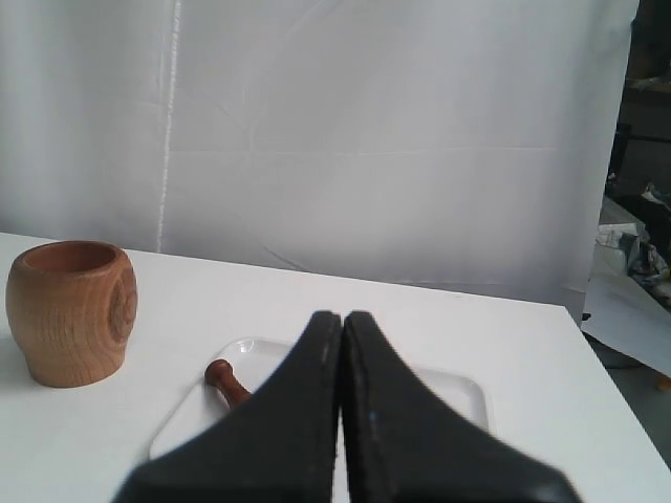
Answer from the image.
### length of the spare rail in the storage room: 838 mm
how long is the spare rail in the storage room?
838 mm

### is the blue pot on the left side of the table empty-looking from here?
the pot is brown, not blue

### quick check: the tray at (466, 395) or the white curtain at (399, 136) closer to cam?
tray

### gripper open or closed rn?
It looks closed, with the dark fingers together.

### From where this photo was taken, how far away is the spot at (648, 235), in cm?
290.2

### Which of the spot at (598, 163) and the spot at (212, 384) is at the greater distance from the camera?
spot at (598, 163)

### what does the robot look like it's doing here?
It seems to be reaching for the dark reddish-brown object on the white tray, likely to pick it up.

